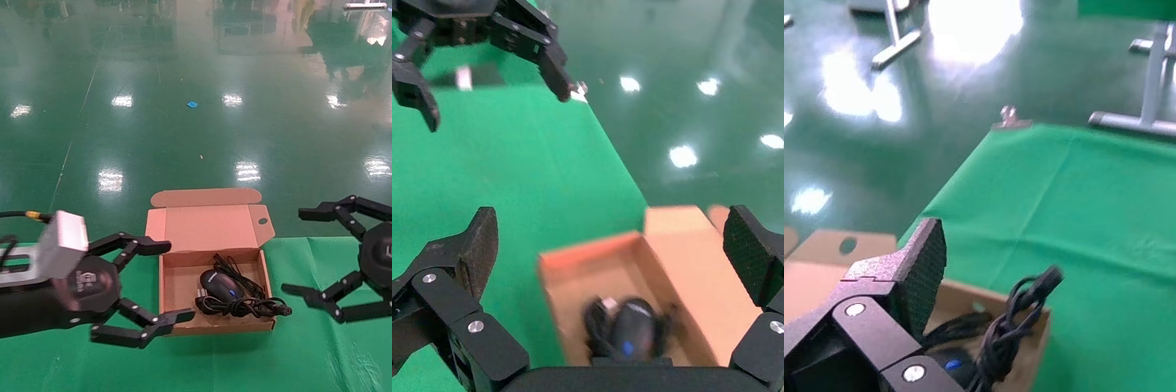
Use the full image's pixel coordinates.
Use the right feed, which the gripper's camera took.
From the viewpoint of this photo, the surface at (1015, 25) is 3.1 metres away.
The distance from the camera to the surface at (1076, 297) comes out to 0.5 metres.
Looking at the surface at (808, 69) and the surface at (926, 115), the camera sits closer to the surface at (926, 115).
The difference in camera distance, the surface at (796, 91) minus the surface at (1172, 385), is 2.1 metres.
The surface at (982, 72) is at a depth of 2.6 metres.
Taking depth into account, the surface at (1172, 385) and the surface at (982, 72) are 2.3 metres apart.
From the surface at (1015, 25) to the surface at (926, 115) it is 1.2 metres.
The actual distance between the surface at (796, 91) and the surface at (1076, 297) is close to 2.3 metres.
